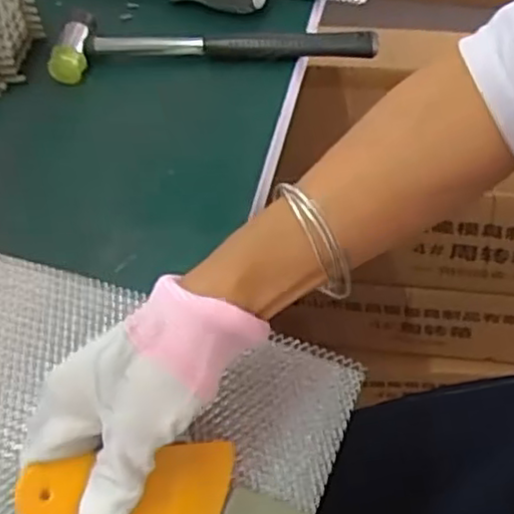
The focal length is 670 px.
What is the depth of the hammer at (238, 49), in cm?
52.4
